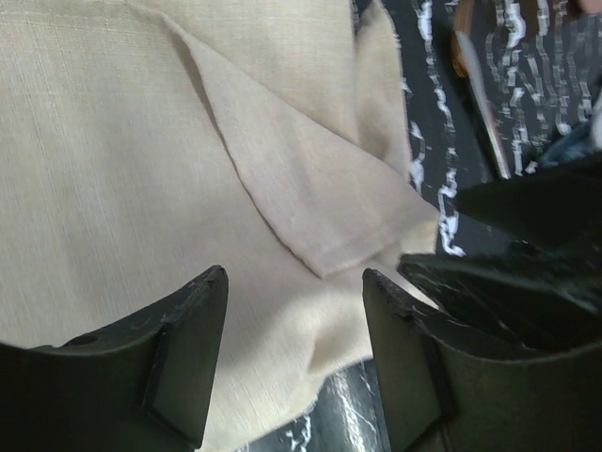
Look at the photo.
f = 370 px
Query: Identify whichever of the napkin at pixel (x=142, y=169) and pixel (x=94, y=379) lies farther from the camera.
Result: The napkin at pixel (x=142, y=169).
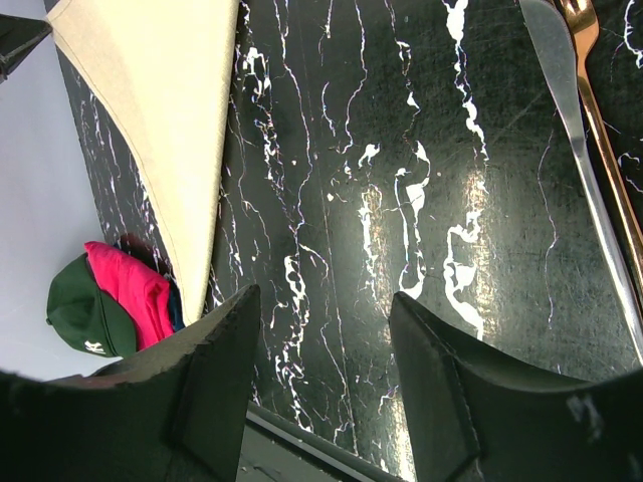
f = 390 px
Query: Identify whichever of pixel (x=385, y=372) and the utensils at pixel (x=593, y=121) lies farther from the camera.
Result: Pixel (x=385, y=372).
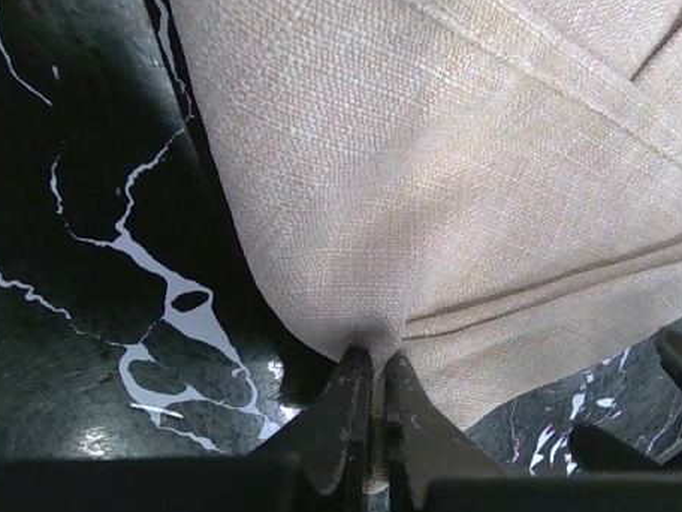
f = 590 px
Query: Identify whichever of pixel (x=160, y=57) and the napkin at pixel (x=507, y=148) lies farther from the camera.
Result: The napkin at pixel (x=507, y=148).
